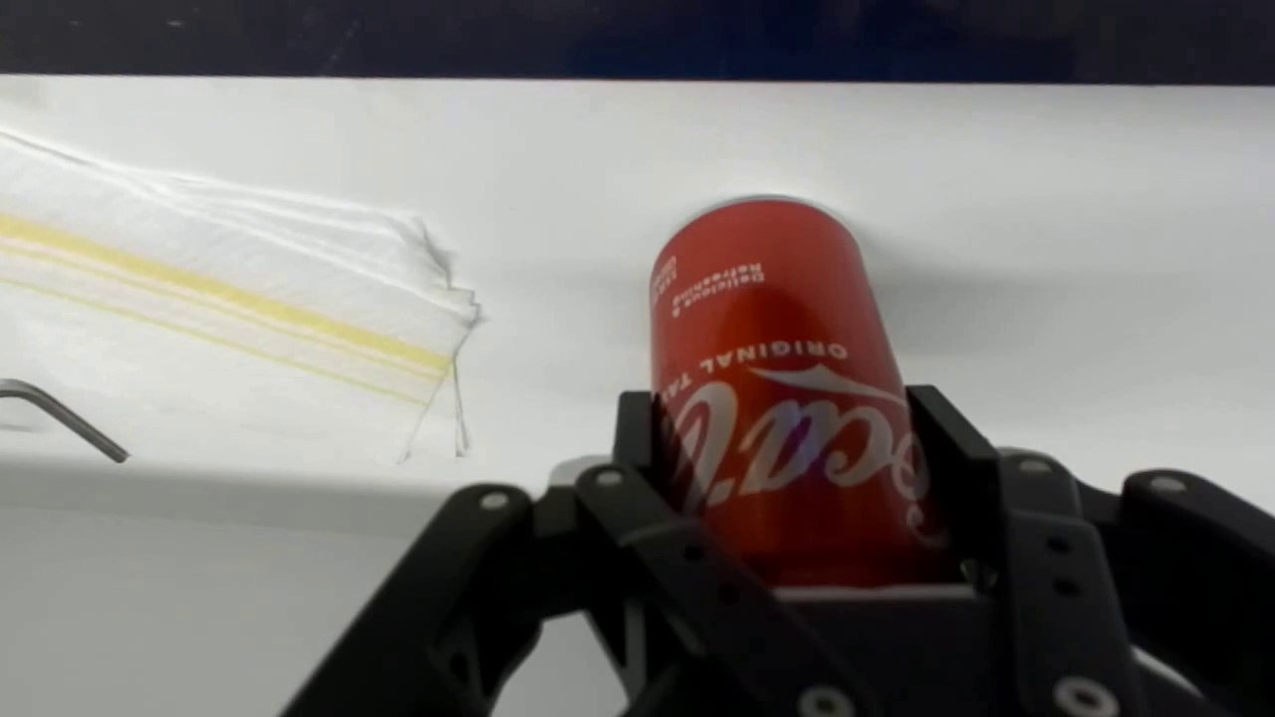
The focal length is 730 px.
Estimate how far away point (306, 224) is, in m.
0.207
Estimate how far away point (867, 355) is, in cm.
14.8
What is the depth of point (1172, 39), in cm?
15.1
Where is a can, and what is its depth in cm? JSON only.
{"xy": [766, 278], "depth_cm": 15.9}
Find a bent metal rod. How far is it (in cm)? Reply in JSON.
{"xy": [66, 418], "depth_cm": 33.1}
